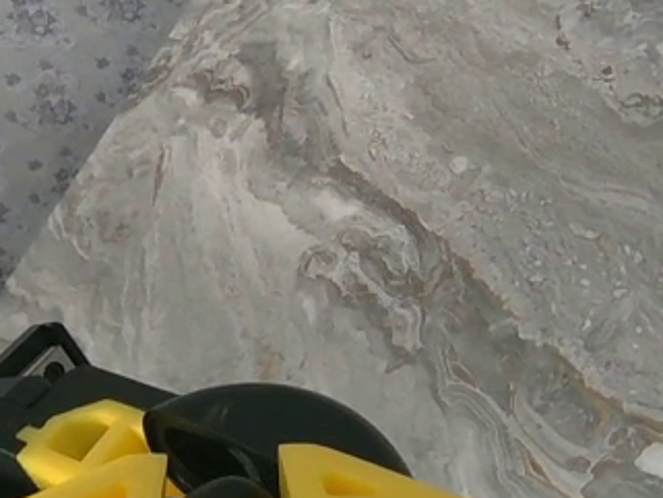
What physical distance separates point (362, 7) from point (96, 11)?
0.273 m

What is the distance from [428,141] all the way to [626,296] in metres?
0.146

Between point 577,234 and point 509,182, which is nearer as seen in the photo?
point 577,234

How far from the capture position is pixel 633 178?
1.253ft

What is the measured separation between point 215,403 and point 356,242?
34.1 centimetres

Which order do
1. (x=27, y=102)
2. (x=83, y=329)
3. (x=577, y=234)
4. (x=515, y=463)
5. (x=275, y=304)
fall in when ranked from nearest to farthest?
(x=515, y=463), (x=577, y=234), (x=275, y=304), (x=83, y=329), (x=27, y=102)

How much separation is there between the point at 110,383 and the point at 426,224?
29.0 centimetres

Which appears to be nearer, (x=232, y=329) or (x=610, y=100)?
(x=610, y=100)

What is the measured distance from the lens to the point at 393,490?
82 mm

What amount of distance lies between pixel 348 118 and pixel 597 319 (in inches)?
8.24

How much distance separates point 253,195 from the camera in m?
0.537

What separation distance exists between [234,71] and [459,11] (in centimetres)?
19.4

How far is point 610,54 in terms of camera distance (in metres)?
0.415

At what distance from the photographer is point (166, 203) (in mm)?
595

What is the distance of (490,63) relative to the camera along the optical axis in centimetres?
45.9

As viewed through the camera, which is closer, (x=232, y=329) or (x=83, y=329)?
(x=232, y=329)

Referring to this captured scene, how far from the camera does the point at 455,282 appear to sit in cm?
41.7

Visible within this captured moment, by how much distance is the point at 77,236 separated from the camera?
2.145 ft

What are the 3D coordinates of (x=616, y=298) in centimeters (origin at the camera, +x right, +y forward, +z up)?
(12.0, 36.6, -2.0)

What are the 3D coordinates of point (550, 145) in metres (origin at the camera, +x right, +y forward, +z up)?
(0.107, 0.415, 0.052)

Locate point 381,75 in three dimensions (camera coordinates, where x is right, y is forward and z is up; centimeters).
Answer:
(3.0, 50.8, 10.9)

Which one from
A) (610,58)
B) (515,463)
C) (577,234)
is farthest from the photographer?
(610,58)

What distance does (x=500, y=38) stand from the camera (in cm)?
46.2
